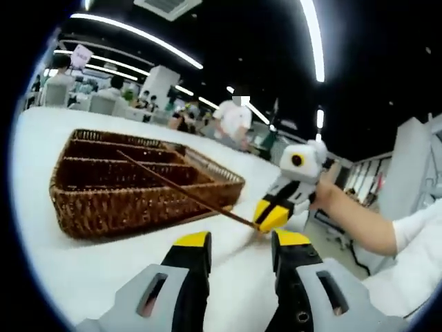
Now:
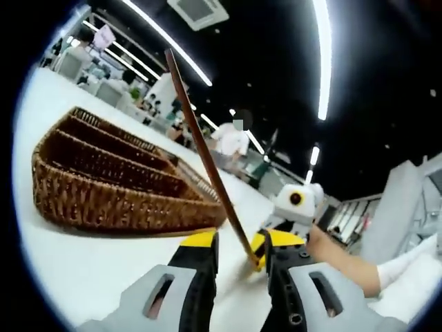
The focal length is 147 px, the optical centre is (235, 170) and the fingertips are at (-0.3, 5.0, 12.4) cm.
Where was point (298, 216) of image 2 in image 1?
[302, 176]
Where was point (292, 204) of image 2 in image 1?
[294, 165]
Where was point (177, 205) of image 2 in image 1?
[191, 191]
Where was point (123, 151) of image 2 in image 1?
[130, 155]
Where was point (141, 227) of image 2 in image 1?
[162, 219]
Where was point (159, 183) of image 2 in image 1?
[171, 175]
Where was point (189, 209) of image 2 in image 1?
[203, 192]
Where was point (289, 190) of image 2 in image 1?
[289, 152]
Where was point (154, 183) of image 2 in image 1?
[166, 176]
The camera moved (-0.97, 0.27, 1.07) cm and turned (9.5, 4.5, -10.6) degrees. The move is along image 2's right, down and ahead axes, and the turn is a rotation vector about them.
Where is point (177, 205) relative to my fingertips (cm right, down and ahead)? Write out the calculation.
In image 1: (191, 191)
Lens distortion: small
Without the rotation = (191, 191) rotated by (-9.5, -4.5, 10.6) degrees = (171, 207)
Parallax in x = 171 - 177 = -6 px, too small to triangulate
Depth: about 16.3 cm
Right of the camera: about -7.0 cm
Down from the camera: about 4.1 cm
From the fingertips = (right, down, depth) - fingertips = (-7.0, 4.1, 16.3) - (-0.3, 5.0, 12.4) = (-6.7, -0.9, 3.9) cm
Between the fingers? no
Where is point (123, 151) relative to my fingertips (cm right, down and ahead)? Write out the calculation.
In image 1: (130, 155)
Lens distortion: too large to triangulate
Depth: about 21.4 cm
Right of the camera: about -21.2 cm
Down from the camera: about -3.5 cm
From the fingertips = (right, down, depth) - fingertips = (-21.2, -3.5, 21.4) - (-0.3, 5.0, 12.4) = (-20.9, -8.5, 9.0) cm
Between the fingers? no
